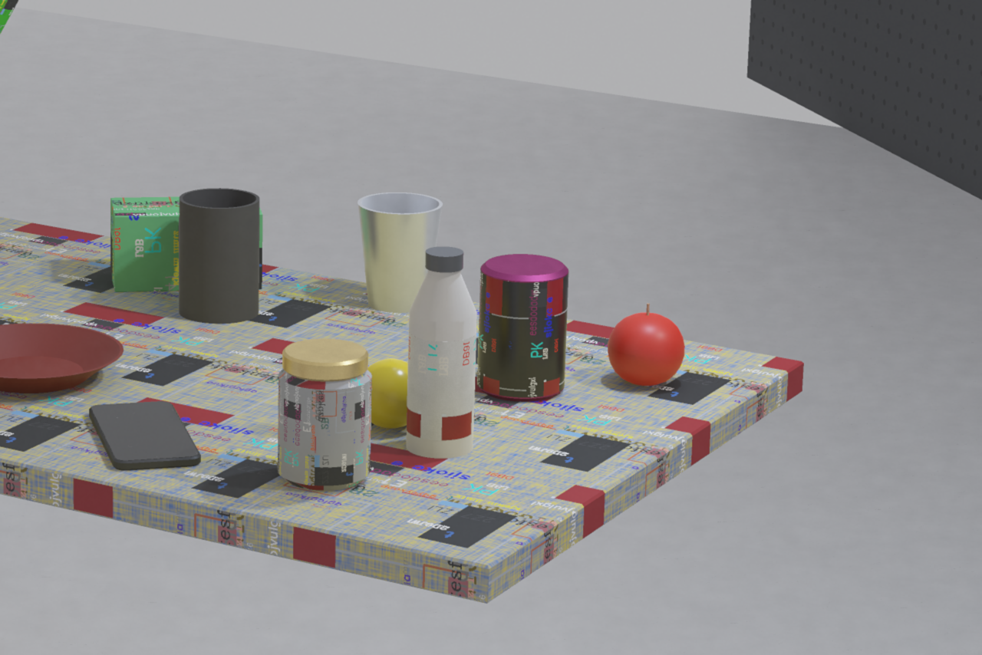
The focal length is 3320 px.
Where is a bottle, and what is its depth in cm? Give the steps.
Position in the image: (441, 360)
Opposite edges: (439, 458), (444, 246)
Size in pixels = sqrt((444 - 439)**2 + (458 - 246)**2) = 212 px
Physical size ~ 16.9 cm
Distance from the camera = focal length * physical size / size in pixels = 3320 * 16.9 / 212 = 264.7 cm
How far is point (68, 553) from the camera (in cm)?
473.4
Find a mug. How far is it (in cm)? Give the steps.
Position in the image: (219, 255)
Opposite edges: (219, 188), (219, 323)
Size in pixels = 323 - 188 = 135 px
Physical size ~ 12.8 cm
Distance from the camera = focal length * physical size / size in pixels = 3320 * 12.8 / 135 = 314.8 cm
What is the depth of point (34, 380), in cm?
273.3
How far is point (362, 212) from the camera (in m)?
3.00
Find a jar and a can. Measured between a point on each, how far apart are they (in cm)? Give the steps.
Jar: pixel (324, 414), depth ~ 253.4 cm
Can: pixel (522, 327), depth ~ 275.8 cm
Offset in the image plane ~ 16.7 cm
Depth offset = 275.8 - 253.4 = 22.4 cm
Distance = sqrt(offset in the image plane**2 + depth offset**2) = sqrt(16.7**2 + 22.4**2) = 27.9 cm
